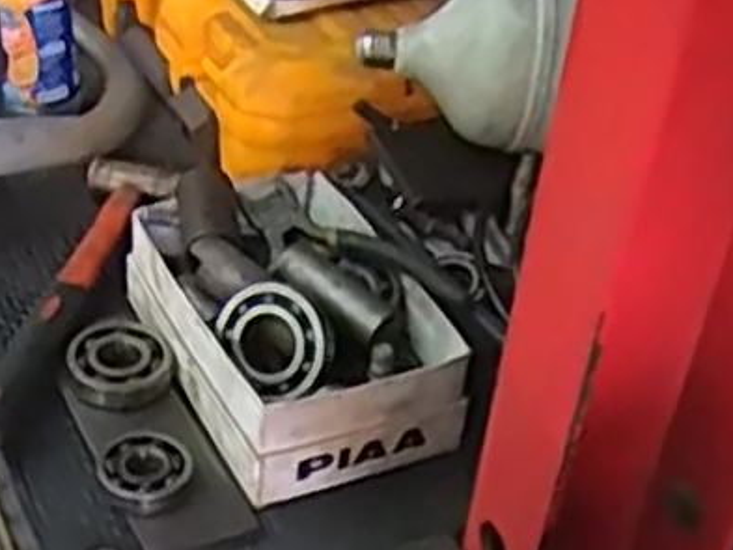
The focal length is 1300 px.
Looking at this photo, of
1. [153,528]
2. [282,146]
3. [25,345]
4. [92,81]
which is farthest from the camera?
[92,81]

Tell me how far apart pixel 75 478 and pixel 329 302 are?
0.617 ft

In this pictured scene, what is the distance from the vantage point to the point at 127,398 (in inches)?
31.38

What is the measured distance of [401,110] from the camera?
3.111 feet

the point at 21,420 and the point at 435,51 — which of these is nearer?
the point at 21,420

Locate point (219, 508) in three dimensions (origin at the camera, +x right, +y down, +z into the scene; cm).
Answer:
(-8.3, 13.3, 73.4)

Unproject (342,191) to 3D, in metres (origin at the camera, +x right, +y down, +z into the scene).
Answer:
(-0.018, -0.057, 0.902)

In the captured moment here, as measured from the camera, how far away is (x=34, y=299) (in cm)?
87.5

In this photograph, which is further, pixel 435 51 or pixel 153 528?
pixel 435 51

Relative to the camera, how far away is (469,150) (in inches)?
35.91

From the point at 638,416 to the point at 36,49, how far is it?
0.676 metres

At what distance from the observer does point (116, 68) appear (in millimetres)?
1098

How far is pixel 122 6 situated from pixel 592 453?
73.0 centimetres

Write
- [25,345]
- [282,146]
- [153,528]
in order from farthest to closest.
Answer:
[282,146]
[25,345]
[153,528]

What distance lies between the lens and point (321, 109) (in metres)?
0.936

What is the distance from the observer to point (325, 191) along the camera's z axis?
0.906 m

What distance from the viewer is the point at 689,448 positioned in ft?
1.841

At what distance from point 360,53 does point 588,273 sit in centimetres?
46.5

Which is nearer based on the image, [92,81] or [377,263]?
[377,263]

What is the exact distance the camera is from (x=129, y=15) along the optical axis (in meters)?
1.152

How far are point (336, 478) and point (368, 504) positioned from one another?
2.7 centimetres

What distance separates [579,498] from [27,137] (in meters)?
0.544

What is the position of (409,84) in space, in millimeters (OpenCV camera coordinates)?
(27, -131, 934)
